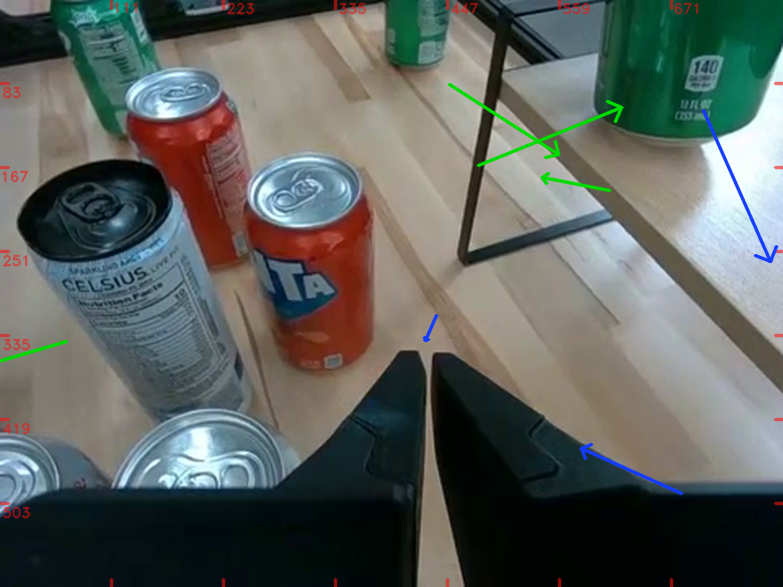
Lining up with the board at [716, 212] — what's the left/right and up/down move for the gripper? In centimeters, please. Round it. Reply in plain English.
I'd say 12 cm right and 1 cm up.
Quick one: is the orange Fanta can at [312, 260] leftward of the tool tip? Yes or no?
Yes.
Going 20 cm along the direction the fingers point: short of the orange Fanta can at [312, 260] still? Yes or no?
No.
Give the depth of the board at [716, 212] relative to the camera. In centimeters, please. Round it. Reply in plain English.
The board at [716, 212] sits about 21 cm away.
